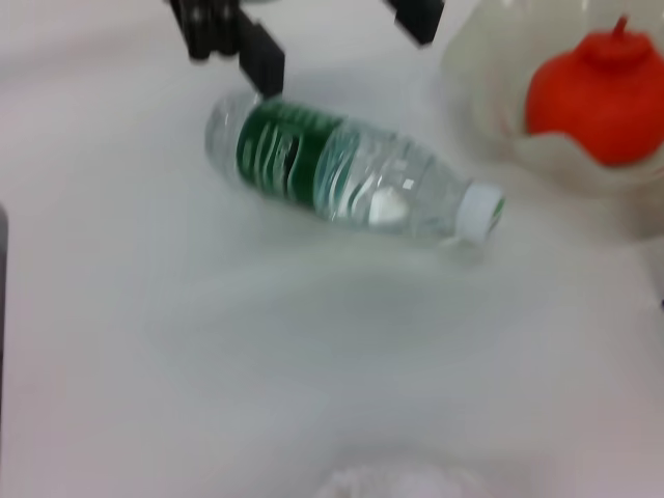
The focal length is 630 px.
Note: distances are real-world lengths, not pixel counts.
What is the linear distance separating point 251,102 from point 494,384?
208mm

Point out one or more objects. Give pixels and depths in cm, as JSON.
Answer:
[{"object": "paper ball", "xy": [400, 479], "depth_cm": 27.5}, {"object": "bottle", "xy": [342, 175], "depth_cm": 34.2}]

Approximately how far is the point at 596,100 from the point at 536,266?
10.8cm

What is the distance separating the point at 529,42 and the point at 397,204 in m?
0.194

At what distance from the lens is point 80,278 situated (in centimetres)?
36.5

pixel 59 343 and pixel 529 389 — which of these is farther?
pixel 59 343

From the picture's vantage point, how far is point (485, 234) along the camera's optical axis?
32.8 cm

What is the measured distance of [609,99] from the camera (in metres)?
0.369

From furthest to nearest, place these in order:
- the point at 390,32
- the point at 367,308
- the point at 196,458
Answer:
1. the point at 390,32
2. the point at 367,308
3. the point at 196,458

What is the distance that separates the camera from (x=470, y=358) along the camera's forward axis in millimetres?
312

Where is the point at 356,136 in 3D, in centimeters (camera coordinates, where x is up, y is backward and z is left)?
(6.3, -34.5, -0.9)

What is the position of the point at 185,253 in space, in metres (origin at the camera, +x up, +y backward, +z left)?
(-0.002, -0.372, 0.091)

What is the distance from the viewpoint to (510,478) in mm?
272

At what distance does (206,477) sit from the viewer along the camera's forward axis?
0.925 feet

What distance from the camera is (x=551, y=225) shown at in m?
0.366

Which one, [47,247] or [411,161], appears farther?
[47,247]

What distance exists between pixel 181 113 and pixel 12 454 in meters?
0.264

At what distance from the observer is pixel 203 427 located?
0.298 metres
